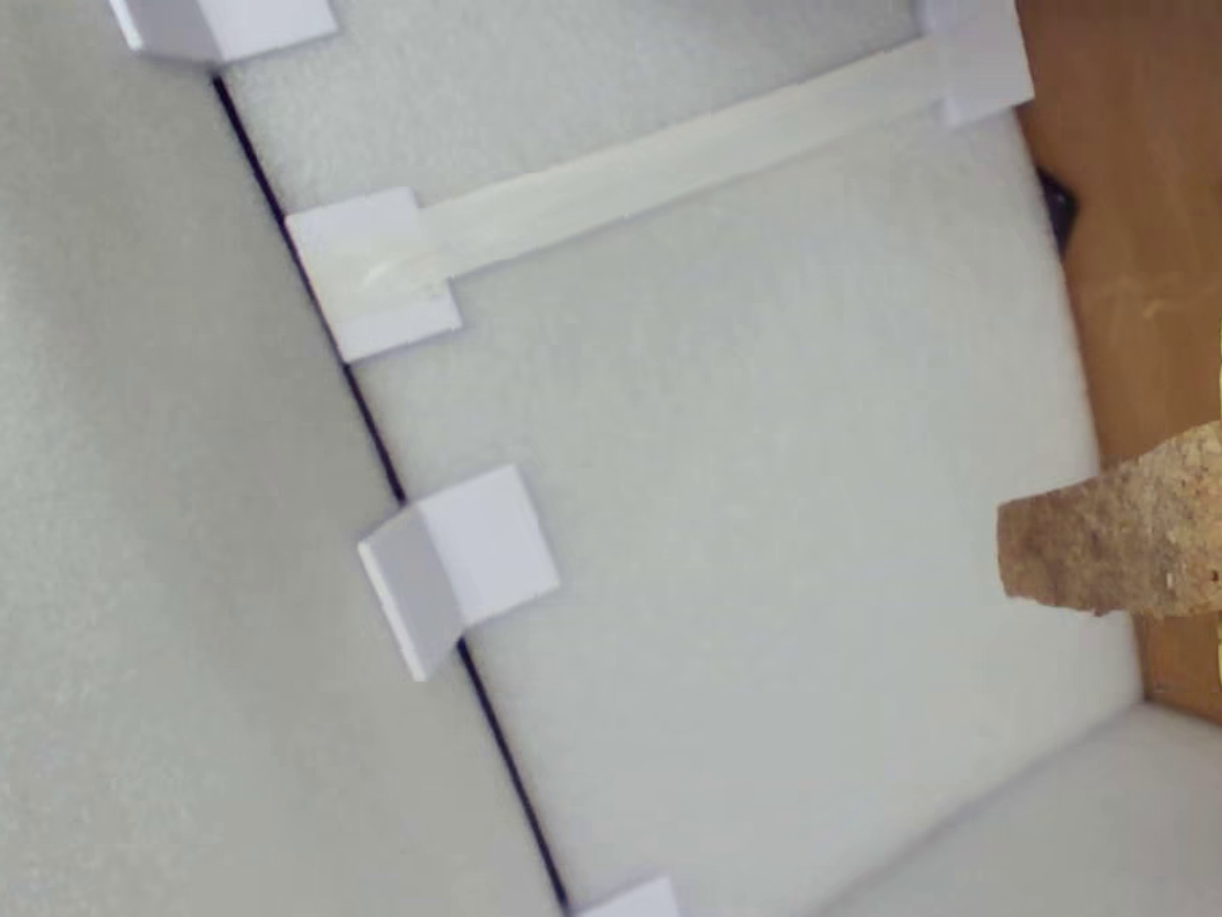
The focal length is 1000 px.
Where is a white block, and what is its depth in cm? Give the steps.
Position in the image: (456, 556)
Edges: (431, 497), (484, 620)
Size in the image = sqrt((484 - 431)**2 + (620 - 497)**2) = 134 px
True size ~ 7.4 cm
Distance from the camera = focal length * true size / size in the image = 1000 * 7.4 / 134 = 55.2 cm
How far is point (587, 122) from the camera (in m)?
0.524
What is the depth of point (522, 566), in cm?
56.2
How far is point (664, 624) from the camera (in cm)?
58.9
